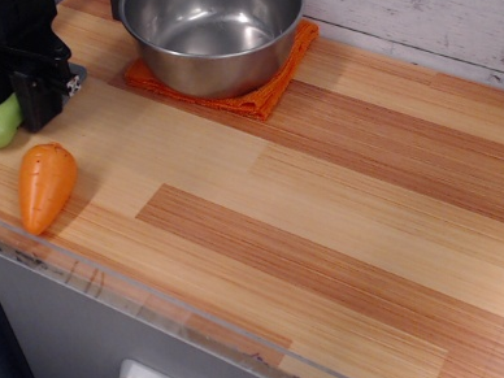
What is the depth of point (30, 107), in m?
0.483
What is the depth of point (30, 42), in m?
0.462
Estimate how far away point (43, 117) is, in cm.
48.9
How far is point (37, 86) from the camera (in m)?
0.470
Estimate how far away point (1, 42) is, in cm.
45.9
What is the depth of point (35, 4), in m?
0.470
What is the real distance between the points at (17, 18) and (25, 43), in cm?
1.5
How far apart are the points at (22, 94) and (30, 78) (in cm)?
1.8
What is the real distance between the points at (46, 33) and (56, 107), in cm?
5.7
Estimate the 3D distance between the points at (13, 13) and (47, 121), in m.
0.076
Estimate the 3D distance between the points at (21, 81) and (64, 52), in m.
0.036
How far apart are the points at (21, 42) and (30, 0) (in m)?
0.026
